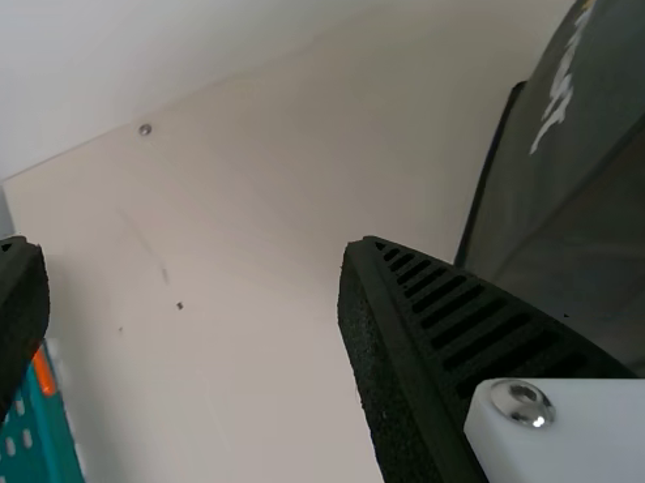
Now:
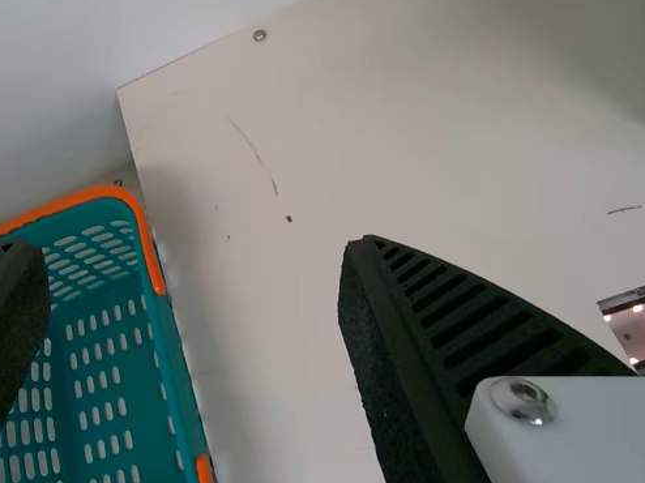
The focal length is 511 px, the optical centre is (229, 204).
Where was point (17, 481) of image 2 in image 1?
out of view
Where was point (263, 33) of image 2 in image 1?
[148, 128]
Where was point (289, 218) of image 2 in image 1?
[180, 305]
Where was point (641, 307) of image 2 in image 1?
hidden
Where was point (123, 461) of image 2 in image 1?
out of view
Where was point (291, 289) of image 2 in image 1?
[184, 376]
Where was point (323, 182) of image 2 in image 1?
[209, 268]
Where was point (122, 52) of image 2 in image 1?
[7, 147]
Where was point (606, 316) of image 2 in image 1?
hidden
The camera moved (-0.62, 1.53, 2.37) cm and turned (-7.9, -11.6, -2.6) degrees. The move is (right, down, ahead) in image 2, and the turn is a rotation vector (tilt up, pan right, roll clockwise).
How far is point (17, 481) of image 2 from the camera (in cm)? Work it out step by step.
Same point in image 1: out of view, so can't triangulate
Depth ≈ 51.0 cm
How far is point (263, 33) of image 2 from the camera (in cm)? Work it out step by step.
Same point in image 1: (148, 128)
Lens distortion: small
Without the rotation = (148, 128) rotated by (7.9, 11.6, 2.6) degrees = (257, 54)
Disparity in y = 54 - 33 = 21 px
Pixels from centre = 54 - 204 = -150 px
Depth = (focal length · move down - pixels from centre · move ahead) / disparity = (511 · 1.53 - (-150) · 2.37) / 21 = (781.83 - (-355.5)) / 21 = 1137.33 / 21 = 54.2 cm
